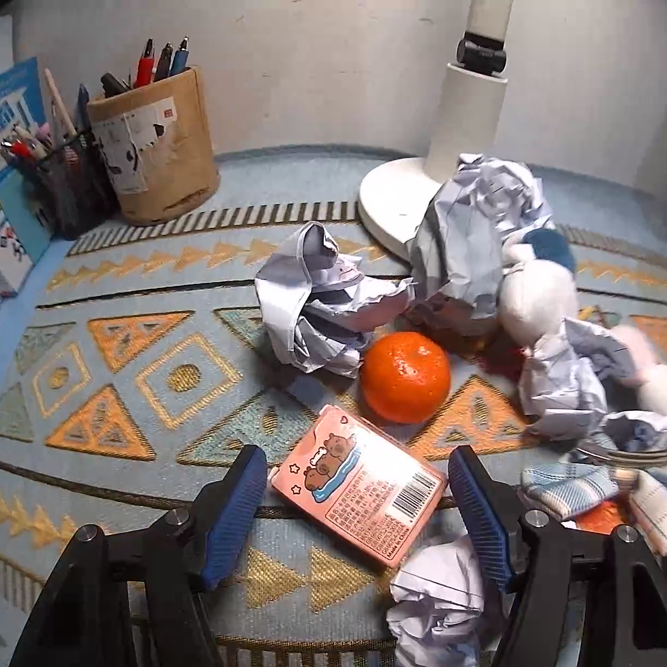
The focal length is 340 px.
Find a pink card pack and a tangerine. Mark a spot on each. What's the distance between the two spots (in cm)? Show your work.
Pink card pack: pixel (350, 476), depth ~ 11.8 cm
Tangerine: pixel (405, 372), depth ~ 13.0 cm
Gap in the image plane ~ 4.3 cm
Depth gap = 13.0 - 11.8 = 1.2 cm
Distance = sqrt(gap in the image plane**2 + depth gap**2) = sqrt(4.3**2 + 1.2**2) = 4.5 cm
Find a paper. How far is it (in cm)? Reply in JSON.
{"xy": [435, 620], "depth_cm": 7.8}
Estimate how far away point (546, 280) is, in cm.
13.7
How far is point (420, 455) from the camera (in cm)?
14.3
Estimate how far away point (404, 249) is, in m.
0.20
